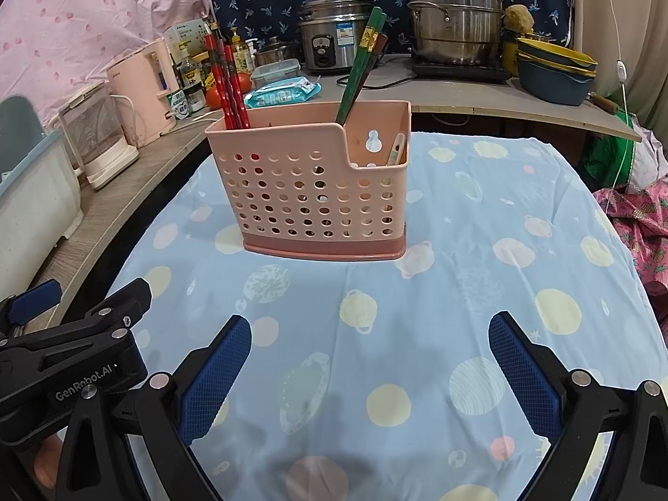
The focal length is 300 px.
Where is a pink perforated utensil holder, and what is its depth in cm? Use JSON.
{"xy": [307, 182], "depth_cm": 24.8}
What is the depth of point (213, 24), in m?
0.787
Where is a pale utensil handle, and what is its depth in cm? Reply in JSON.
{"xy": [397, 149], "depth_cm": 27.8}
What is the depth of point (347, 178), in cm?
24.4
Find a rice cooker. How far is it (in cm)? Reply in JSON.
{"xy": [329, 40], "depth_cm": 72.7}
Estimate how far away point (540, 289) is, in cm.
25.6
